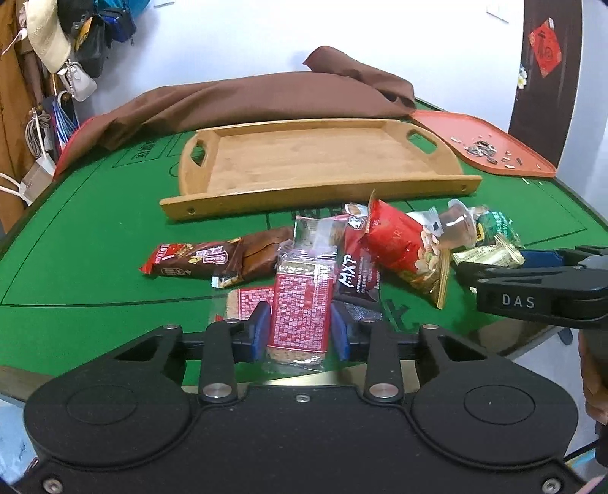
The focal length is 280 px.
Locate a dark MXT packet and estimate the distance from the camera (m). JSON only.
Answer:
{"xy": [359, 276], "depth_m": 0.202}

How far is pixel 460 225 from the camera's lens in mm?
224

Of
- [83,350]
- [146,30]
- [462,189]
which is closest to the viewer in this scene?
[83,350]

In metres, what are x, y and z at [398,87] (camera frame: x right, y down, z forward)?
(0.256, -0.407, 0.651)

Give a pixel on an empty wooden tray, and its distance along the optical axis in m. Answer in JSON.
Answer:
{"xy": [312, 160], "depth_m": 0.372}

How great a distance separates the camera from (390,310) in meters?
0.19

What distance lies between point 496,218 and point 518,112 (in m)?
1.51

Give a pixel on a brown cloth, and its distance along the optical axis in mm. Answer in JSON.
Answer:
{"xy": [247, 99], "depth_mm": 540}

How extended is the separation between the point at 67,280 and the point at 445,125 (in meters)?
0.75

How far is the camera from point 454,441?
0.04 metres

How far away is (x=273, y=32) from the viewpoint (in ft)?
2.82

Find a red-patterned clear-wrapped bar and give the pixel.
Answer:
[300, 308]

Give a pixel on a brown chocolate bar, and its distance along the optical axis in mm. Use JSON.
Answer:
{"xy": [190, 260], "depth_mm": 209}

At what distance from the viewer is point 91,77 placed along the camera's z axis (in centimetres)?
62.9

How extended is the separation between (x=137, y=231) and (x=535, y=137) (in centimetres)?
190.0

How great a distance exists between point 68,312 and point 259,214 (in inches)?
8.45

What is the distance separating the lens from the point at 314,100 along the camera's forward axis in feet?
1.89

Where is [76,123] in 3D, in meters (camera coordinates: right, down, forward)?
(-0.744, -0.383, 0.647)

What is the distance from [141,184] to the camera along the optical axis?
35.8 centimetres

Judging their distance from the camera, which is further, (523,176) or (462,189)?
(523,176)

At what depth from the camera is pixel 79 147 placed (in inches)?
16.27

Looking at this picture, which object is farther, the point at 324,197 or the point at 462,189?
the point at 462,189
